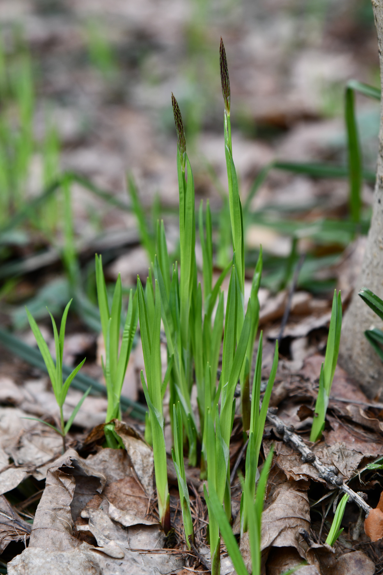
1. Which is farther out, the narrow green leaf seen at x=353, y=156 or the thin dry stick?
The narrow green leaf is the more distant one.
2. What's the 3D distance the thin dry stick seen at x=314, y=461 to the green shoot seen at x=232, y=176?
roughly 12.6 centimetres
3. Can I get the width of the thin dry stick?
It measures about 0.4 centimetres.
4. How wide is the narrow green leaf seen at x=353, y=156 from the gripper's point of view?
Just about 0.9 centimetres.
